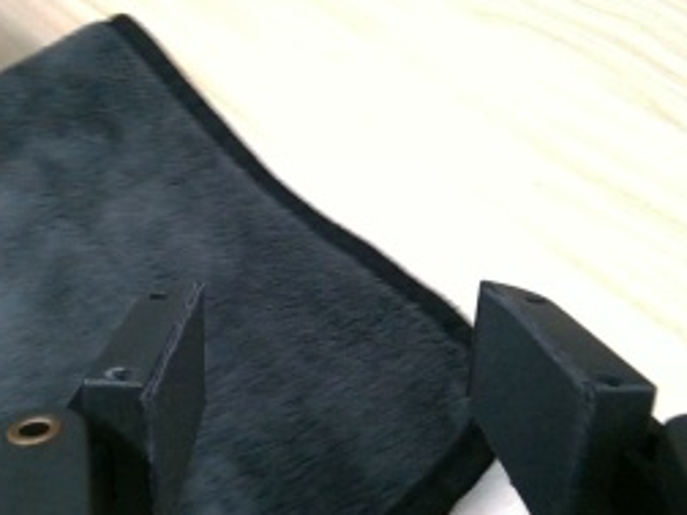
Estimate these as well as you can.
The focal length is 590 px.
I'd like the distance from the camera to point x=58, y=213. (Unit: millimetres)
174
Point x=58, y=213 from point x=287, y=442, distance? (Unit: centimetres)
10.0
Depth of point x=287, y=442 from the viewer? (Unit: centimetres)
13.9
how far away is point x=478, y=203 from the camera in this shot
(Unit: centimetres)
20.2
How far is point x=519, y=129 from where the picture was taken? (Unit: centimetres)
22.4
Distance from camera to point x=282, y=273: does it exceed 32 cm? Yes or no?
No.
